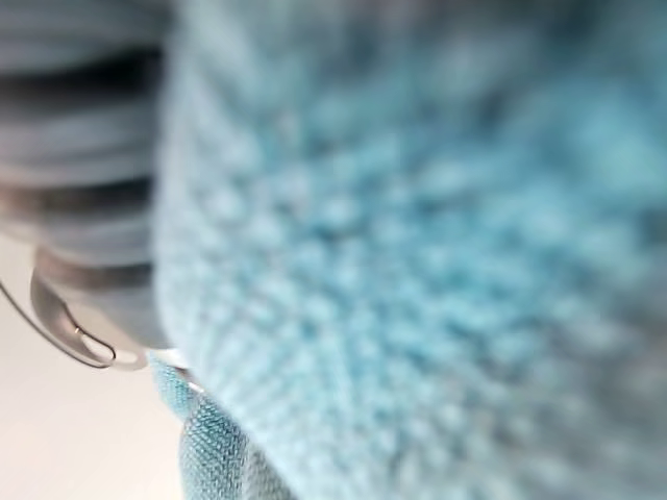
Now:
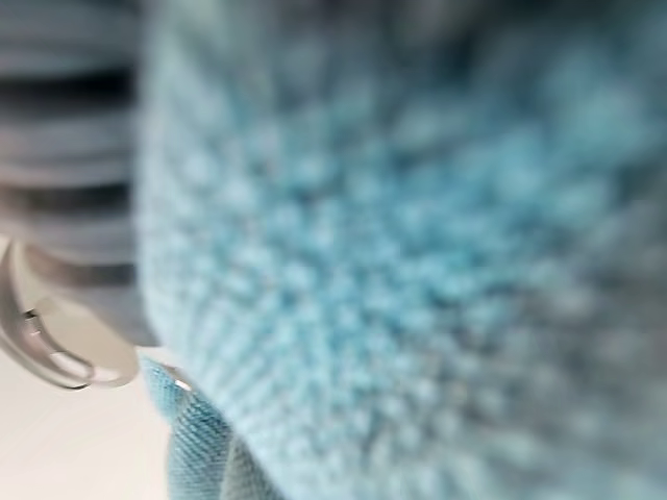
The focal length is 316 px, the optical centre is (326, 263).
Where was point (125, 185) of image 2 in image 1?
on the gripper
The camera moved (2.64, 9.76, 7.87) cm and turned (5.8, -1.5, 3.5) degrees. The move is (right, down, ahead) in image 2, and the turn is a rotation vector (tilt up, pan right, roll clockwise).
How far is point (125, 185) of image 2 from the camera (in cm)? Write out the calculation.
Same point in image 1: it moves with the camera, so can't triangulate
Estimated depth ≈ 4.8 cm
